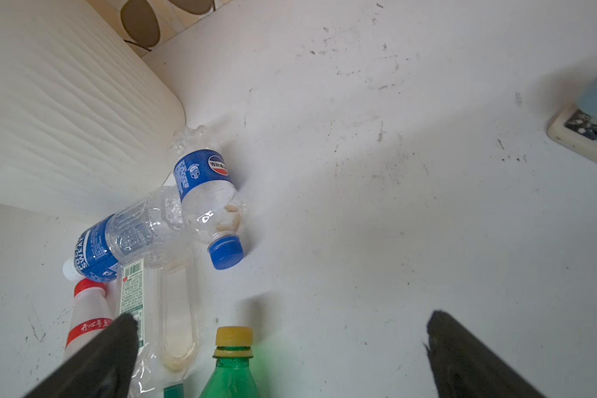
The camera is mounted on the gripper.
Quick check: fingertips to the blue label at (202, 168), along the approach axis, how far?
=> Still 20.9 centimetres.
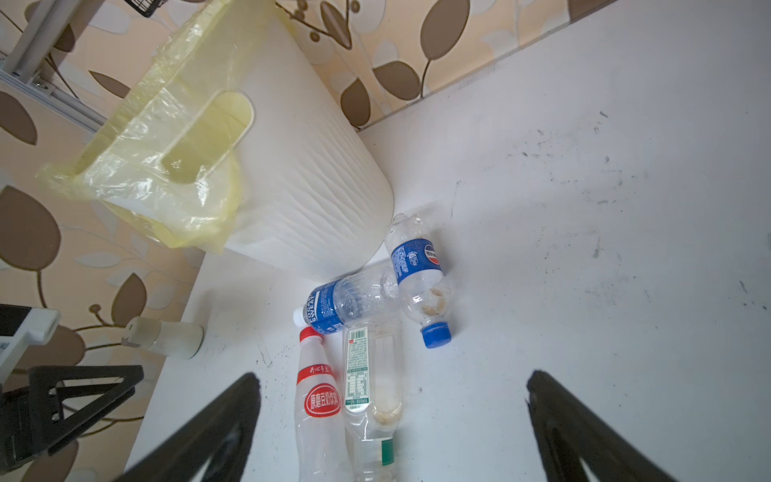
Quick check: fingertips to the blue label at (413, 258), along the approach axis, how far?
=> Still 21.3 centimetres.
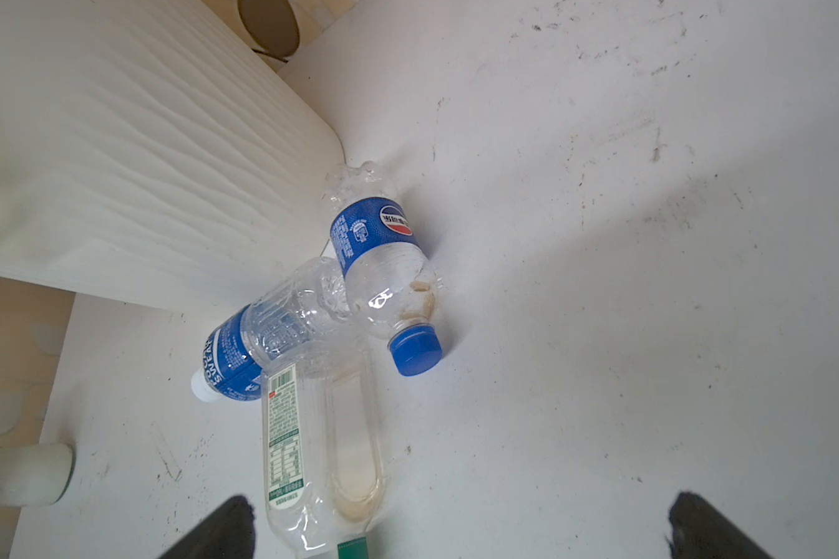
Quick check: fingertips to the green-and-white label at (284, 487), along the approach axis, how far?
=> Still 10.8 centimetres.
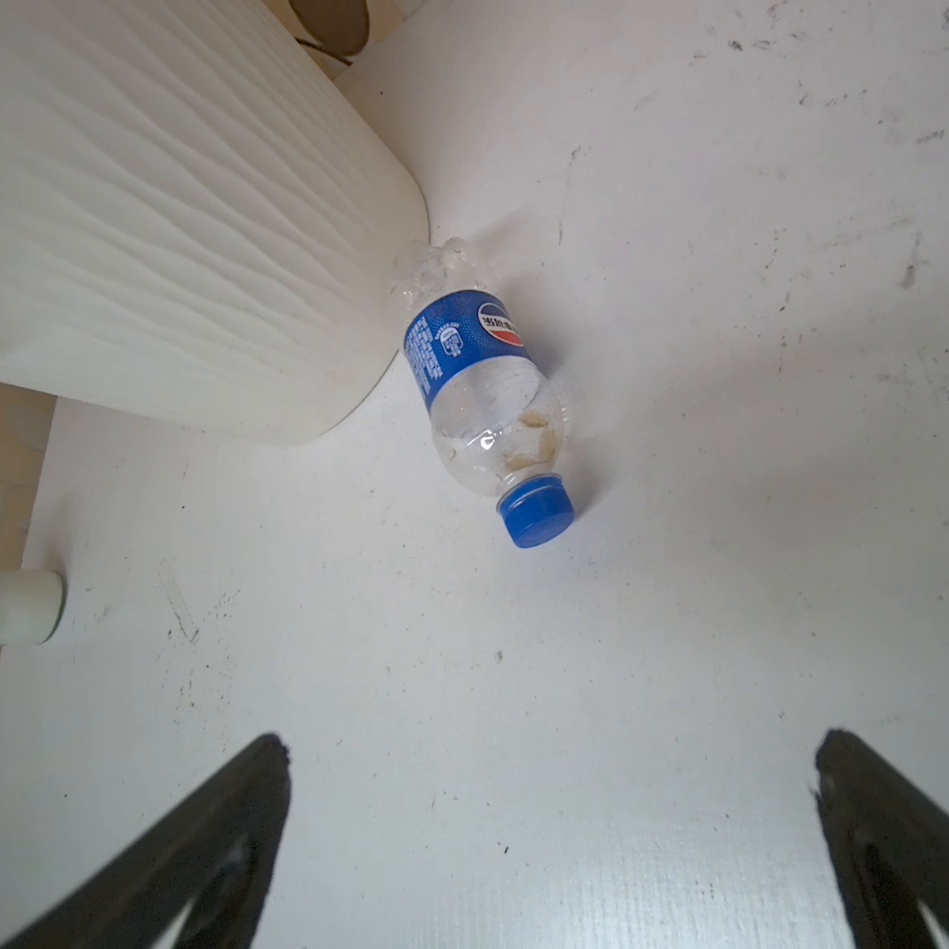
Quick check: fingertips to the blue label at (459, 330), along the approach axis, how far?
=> Still 18.0 centimetres.
